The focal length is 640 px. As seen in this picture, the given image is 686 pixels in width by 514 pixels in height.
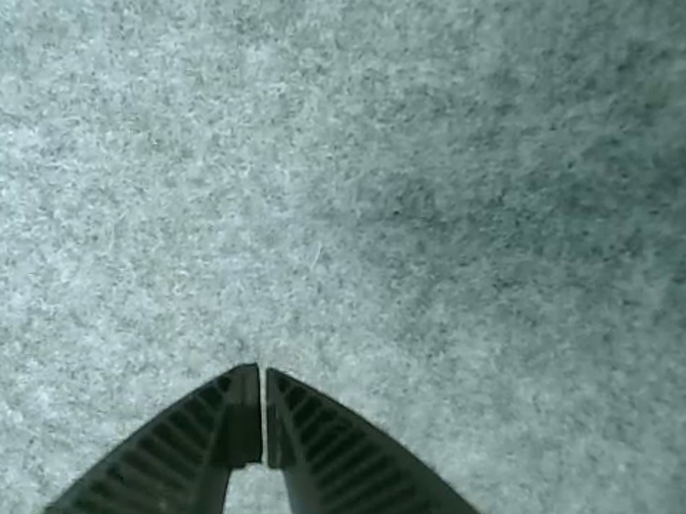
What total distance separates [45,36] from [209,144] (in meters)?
0.05

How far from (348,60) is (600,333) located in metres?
0.09

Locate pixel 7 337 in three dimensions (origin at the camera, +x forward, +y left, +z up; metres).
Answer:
(0.181, 0.097, -0.023)

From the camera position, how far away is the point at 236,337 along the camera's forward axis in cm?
17.5

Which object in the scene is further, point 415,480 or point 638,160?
point 638,160

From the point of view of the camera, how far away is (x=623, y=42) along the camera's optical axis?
153 millimetres

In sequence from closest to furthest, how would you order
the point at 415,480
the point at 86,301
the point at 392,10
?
the point at 415,480 → the point at 392,10 → the point at 86,301

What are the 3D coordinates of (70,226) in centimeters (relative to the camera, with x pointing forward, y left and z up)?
(17.2, 7.4, 0.8)

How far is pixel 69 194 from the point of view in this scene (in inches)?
6.70

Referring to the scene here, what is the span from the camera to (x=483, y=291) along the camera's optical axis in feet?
0.55

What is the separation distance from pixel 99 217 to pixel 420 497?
0.391ft

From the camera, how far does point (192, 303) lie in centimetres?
17.4

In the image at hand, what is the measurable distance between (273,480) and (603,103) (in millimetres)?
131

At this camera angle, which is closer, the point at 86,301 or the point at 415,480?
the point at 415,480

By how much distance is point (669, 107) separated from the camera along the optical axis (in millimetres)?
155

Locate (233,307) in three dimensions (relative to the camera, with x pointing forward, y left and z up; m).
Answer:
(0.173, 0.030, -0.014)

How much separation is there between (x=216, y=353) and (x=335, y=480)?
0.285 feet

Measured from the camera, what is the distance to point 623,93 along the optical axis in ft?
0.51

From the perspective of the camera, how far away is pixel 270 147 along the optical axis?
0.16 metres

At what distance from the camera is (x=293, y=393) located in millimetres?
124

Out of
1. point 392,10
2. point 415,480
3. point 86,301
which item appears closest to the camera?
point 415,480

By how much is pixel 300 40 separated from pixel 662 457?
0.458 ft
